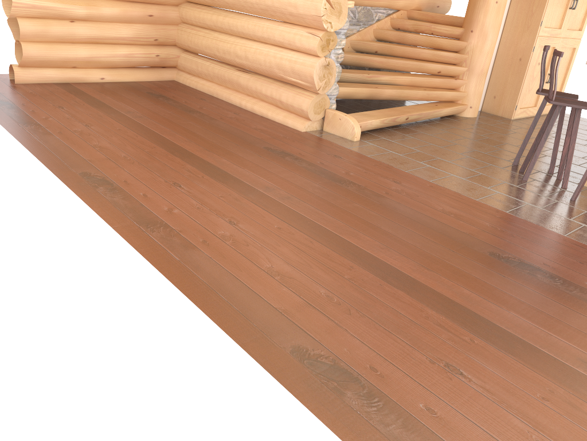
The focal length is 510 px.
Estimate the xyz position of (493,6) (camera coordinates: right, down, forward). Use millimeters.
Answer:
(2978, -3183, 7578)

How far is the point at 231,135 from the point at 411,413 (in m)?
4.12

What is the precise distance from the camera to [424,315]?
2883 millimetres

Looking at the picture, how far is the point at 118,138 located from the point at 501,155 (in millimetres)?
4497

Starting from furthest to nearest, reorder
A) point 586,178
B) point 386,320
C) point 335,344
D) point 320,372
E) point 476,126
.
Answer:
point 476,126 > point 586,178 > point 386,320 > point 335,344 > point 320,372

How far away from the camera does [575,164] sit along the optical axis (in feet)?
20.7

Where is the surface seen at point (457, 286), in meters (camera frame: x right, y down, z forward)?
(1.04, 0.42, 3.23)

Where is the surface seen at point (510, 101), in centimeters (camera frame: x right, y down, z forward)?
(360, -196, 843)

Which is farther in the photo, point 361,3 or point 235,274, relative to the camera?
point 361,3

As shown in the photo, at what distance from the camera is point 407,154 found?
584 cm

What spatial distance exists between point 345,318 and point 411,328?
0.36 meters

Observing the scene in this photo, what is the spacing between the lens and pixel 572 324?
2.98 metres

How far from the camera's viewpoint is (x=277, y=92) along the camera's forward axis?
6.47 metres

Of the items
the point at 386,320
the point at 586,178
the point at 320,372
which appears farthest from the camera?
the point at 586,178

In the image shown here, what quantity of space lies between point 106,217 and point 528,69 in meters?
7.26

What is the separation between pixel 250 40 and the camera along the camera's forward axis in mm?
6777

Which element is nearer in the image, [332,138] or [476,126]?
[332,138]

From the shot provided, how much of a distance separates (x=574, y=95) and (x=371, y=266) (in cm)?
387

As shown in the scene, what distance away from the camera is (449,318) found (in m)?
2.89

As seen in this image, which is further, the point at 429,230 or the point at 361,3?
the point at 361,3

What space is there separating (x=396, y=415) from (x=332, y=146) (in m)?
3.98

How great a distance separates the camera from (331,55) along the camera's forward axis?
20.0 feet

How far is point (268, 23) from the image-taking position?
6.37 m
